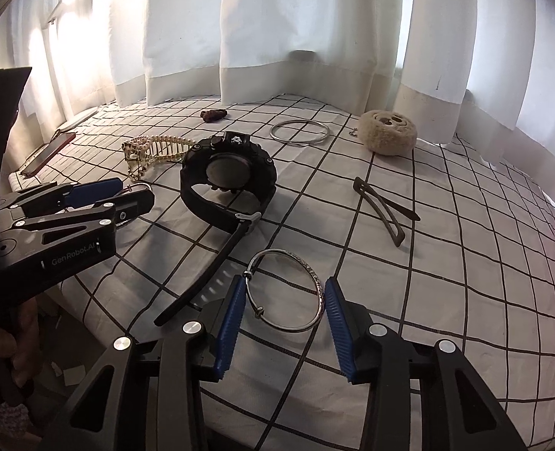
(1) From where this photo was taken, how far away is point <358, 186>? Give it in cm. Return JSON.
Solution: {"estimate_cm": 18.8}
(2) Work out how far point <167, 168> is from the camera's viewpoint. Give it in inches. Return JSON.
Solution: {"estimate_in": 8.9}
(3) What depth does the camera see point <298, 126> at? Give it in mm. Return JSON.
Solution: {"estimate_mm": 285}
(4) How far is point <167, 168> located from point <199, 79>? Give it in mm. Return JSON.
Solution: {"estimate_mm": 307}
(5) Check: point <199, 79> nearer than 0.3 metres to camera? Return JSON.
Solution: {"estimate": false}
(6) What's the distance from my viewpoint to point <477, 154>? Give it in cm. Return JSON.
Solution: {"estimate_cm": 25.7}
